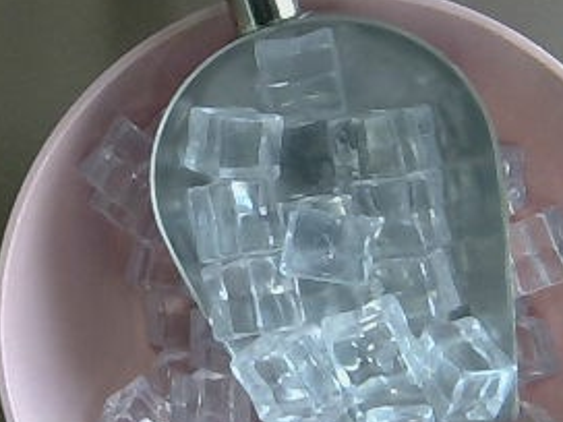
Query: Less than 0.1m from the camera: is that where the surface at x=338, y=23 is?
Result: no
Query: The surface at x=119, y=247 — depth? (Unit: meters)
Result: approx. 0.341m
